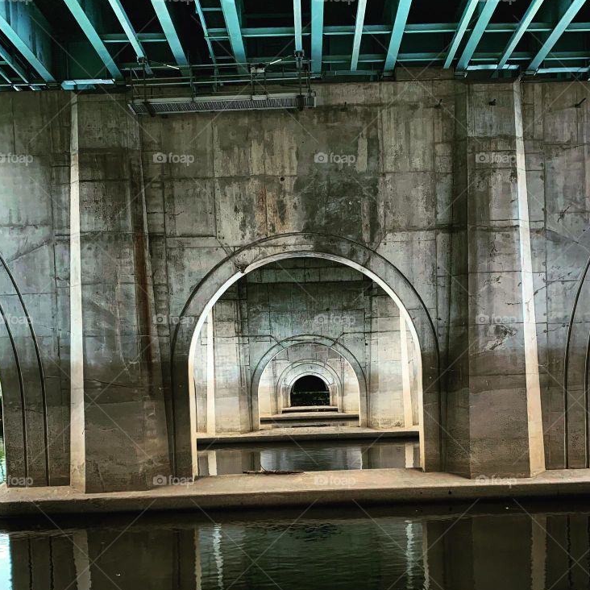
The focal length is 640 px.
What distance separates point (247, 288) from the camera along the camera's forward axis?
2574 centimetres

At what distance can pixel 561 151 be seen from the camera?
42.6 ft

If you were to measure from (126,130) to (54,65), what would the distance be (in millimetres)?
2040

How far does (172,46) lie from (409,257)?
602 centimetres

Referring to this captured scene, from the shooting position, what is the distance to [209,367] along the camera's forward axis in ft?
82.7

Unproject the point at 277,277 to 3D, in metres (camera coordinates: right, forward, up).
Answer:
(-0.67, 25.39, 0.68)

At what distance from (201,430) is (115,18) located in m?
16.8

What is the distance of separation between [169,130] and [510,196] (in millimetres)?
6955

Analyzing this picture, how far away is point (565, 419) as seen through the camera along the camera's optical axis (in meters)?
12.9

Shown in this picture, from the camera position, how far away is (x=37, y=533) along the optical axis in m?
11.4

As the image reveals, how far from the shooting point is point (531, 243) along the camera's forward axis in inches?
510

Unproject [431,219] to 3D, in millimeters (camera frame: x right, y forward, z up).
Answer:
(2800, 13013, 1540)

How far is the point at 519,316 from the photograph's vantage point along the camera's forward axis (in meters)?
12.4

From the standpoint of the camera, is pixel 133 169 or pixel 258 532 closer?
pixel 258 532

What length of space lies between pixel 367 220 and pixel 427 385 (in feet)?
11.9

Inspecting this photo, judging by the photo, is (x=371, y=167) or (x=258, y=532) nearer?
(x=258, y=532)

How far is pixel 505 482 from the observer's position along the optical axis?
1215 centimetres

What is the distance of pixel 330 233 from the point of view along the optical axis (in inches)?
517

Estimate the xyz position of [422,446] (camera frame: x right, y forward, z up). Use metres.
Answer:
(2.73, 13.49, -3.22)

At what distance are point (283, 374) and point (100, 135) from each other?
25.7 metres
